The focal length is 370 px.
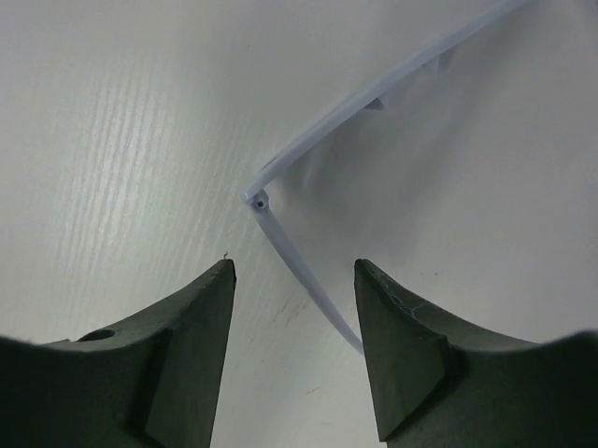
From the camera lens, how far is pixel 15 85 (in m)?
0.156

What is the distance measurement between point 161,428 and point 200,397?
2.4 centimetres

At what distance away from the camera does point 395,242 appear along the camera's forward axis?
180 millimetres

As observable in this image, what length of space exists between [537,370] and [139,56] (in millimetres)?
170

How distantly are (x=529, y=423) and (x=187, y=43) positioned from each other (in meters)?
0.164

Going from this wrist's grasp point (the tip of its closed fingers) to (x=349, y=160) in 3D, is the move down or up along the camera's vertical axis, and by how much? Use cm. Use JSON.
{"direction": "up", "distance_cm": 4.6}

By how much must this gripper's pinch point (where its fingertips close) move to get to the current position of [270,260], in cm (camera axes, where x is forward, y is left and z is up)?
(3.4, 1.3, -0.1)

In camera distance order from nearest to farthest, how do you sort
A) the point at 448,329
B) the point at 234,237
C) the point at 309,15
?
the point at 448,329
the point at 309,15
the point at 234,237

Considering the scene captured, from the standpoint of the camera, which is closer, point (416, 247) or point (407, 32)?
point (407, 32)

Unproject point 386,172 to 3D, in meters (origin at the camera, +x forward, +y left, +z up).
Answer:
(0.168, -0.040, 0.024)

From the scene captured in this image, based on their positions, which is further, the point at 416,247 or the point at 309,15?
the point at 416,247

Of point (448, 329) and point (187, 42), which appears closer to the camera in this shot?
point (448, 329)

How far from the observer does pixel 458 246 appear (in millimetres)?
180

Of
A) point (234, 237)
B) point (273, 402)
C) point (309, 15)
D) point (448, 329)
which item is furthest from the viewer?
point (273, 402)

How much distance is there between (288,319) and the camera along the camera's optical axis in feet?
0.641

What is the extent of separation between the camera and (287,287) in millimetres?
189

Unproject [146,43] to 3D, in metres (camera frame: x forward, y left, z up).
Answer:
(0.150, 0.064, 0.076)

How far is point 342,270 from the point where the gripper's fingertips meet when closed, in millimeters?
43

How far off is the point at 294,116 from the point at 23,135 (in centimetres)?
12.3

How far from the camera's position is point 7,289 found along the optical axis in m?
0.191

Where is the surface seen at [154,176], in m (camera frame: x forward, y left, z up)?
(0.169, 0.067, 0.023)

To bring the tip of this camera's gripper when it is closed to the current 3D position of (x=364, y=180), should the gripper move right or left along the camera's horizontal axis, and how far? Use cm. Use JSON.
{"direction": "right", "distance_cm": 3.2}

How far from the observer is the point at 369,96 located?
0.154 meters

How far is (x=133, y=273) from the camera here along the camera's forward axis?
0.187m

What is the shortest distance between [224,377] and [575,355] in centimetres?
20.0

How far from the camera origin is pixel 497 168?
0.167m

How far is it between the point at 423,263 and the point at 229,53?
5.25 inches
